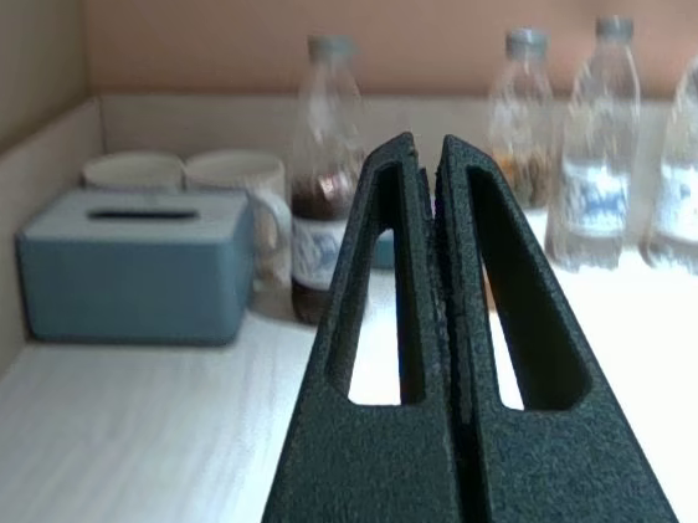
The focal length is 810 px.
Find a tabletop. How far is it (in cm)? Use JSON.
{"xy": [142, 470], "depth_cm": 48.9}
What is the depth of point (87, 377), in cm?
58.7
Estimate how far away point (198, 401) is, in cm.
55.5
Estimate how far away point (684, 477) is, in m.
0.483
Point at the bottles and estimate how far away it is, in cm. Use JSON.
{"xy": [615, 145], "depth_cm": 72.1}
